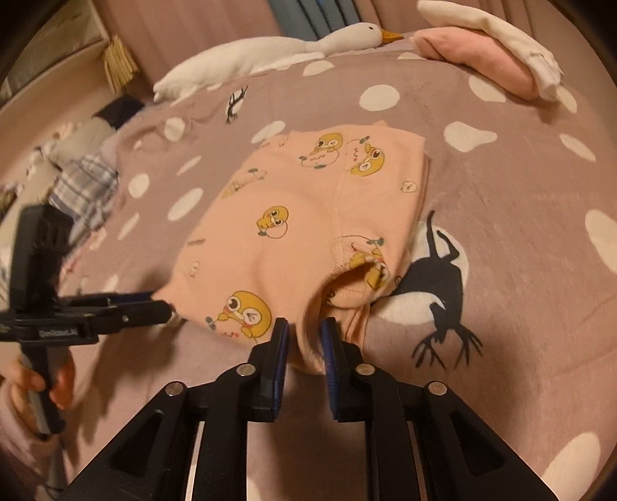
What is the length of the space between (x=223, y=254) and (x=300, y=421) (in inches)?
4.60

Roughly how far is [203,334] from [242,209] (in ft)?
0.327

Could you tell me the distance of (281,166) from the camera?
0.707ft

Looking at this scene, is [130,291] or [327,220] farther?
[130,291]

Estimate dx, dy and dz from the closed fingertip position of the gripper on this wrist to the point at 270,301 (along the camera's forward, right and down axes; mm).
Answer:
(1, -22, -16)

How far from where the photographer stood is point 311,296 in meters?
0.114

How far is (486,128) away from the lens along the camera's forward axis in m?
0.181

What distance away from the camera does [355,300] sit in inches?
4.52

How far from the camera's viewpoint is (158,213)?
0.341 m

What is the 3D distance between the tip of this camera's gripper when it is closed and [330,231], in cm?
5.8

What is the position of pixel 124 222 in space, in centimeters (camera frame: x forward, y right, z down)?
(41.7, -41.6, -9.8)

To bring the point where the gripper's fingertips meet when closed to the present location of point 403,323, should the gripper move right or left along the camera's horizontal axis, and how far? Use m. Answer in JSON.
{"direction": "right", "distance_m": 0.047}

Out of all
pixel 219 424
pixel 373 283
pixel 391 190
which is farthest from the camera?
pixel 391 190

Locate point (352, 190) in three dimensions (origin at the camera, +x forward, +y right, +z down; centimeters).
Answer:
(16.0, 3.1, -5.3)

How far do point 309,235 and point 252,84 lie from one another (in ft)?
1.567

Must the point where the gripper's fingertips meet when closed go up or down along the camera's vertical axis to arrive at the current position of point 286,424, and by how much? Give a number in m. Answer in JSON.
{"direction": "down", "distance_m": 0.043}

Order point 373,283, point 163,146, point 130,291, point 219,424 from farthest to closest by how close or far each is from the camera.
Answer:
point 163,146 → point 130,291 → point 373,283 → point 219,424

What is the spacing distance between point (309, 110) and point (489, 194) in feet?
1.050

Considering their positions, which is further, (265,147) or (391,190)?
(265,147)

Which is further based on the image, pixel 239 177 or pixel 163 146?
pixel 163 146

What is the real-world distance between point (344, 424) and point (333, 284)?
7.0 cm

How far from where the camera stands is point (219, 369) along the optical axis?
5.08 inches

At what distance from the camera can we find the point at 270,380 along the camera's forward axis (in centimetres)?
7.5

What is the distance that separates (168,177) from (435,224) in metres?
0.532

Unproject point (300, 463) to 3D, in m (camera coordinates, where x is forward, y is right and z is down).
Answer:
(0.085, -0.004, 0.095)

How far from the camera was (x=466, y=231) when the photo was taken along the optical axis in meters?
0.122

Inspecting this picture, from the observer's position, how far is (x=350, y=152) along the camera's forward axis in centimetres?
18.4
